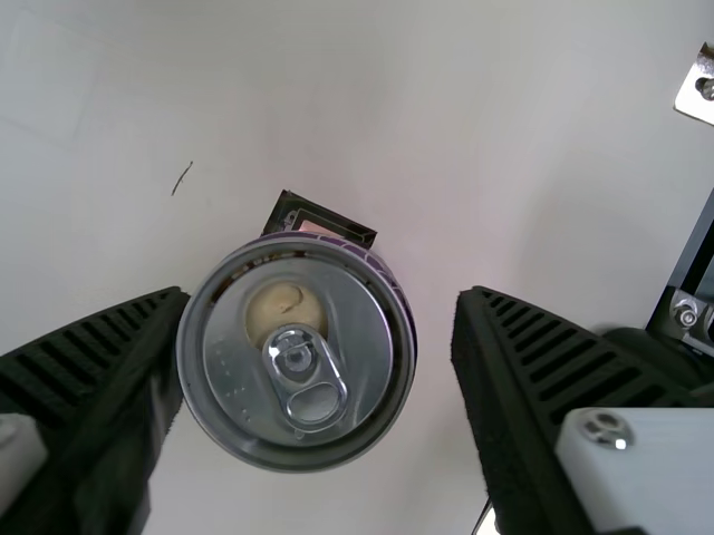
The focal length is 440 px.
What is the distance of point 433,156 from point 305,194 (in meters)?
0.076

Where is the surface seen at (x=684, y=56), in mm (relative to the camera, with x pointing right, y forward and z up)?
(182, 239, 113)

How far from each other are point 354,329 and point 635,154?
8.78 inches

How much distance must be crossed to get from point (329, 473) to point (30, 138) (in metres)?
0.261

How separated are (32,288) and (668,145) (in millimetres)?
375

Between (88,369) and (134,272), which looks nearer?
(88,369)

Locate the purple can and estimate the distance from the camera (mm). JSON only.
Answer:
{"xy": [295, 356], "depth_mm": 102}

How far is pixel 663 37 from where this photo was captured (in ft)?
0.784

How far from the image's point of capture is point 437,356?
25.1 cm

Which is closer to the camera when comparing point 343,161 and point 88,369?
point 88,369

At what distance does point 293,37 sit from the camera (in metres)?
0.243

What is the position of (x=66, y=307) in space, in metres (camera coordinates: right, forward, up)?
(-0.171, 0.254, -0.027)

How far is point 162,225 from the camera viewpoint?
0.250 metres

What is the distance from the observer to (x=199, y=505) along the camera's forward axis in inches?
10.21

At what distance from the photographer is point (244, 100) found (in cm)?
24.5

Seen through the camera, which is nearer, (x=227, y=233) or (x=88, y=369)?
(x=88, y=369)

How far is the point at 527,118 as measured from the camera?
243 millimetres

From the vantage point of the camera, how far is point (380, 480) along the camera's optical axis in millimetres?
256
